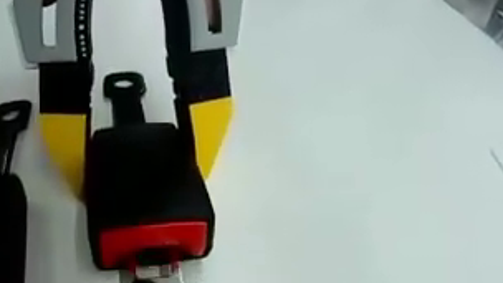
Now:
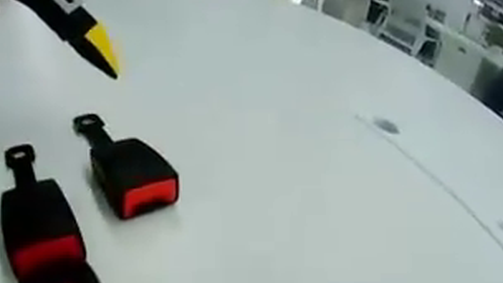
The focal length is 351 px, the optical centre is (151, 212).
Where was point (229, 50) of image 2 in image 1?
[351, 20]
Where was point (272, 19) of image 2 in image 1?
out of view
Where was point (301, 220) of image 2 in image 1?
out of view
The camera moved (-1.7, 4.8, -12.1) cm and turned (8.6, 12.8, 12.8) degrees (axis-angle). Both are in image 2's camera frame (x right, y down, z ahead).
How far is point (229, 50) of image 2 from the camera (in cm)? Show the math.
Same point in image 1: (351, 20)
Lens distortion: too large to triangulate
Depth: about 53.6 cm
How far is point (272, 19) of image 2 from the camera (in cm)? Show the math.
Same point in image 1: out of view, so can't triangulate
Depth: about 71.3 cm
